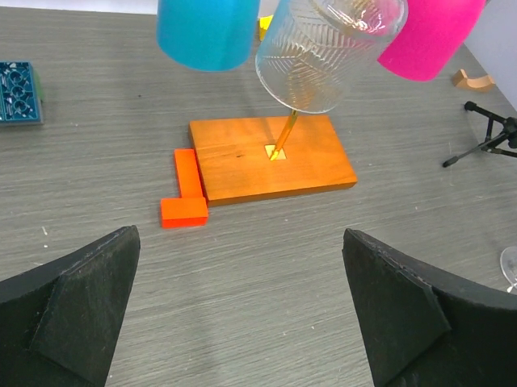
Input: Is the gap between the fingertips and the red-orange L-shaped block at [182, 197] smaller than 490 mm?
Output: Yes.
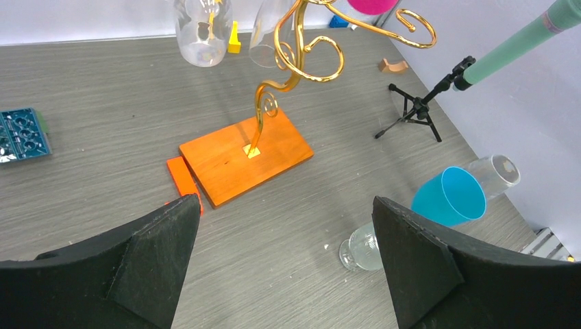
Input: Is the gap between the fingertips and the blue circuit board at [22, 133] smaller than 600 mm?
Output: Yes.
